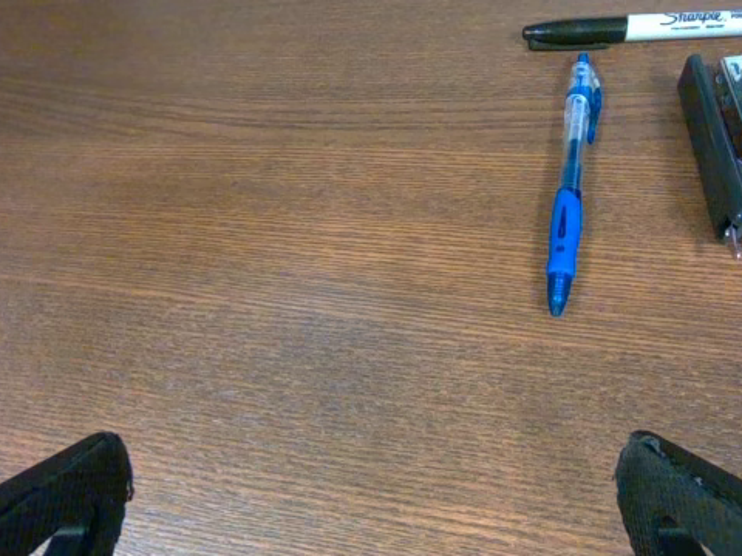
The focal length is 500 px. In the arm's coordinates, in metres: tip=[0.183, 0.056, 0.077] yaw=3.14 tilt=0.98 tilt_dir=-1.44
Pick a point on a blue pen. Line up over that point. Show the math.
Blue pen: pixel (583, 105)
Spot straight below the gripper: (427, 504)
Gap right in the picture ≈ 0.081 m
Gap up in the picture ≈ 0.168 m
Picture right, in the arm's axes = (cos(yaw), sin(yaw)) = (cos(3.14), sin(3.14)) = (-1.000, 0.002)
Picture up, in the arm's axes = (-sin(yaw), cos(yaw)) = (-0.002, -1.000)
Move = gap right × picture right + gap up × picture up = 0.081 × (-1.000, 0.002) + 0.168 × (-0.002, -1.000) = (-0.081, -0.168) m
Goal = tip + move = (0.183, 0.056) + (-0.081, -0.168) = (0.102, -0.112) m
Length of the move = √((-0.081)² + (-0.168)²) = 0.187 m
Lined up before the move (within 0.02 m)? 0.187 ≥ 0.02, so no
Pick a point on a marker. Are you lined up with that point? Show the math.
Marker: pixel (572, 33)
Spot straight below the gripper: (427, 504)
Gap right in the picture ≈ 0.086 m
Gap up in the picture ≈ 0.220 m
Picture right, in the arm's axes = (cos(yaw), sin(yaw)) = (cos(3.14), sin(3.14)) = (-1.000, 0.002)
Picture up, in the arm's axes = (-sin(yaw), cos(yaw)) = (-0.002, -1.000)
Move = gap right × picture right + gap up × picture up = 0.086 × (-1.000, 0.002) + 0.220 × (-0.002, -1.000) = (-0.086, -0.220) m
Goal = tip + move = (0.183, 0.056) + (-0.086, -0.220) = (0.097, -0.164) m
Length of the move = √((-0.086)² + (-0.220)²) = 0.236 m
Lined up (within 0.02 m)? 0.236 ≥ 0.02, so no
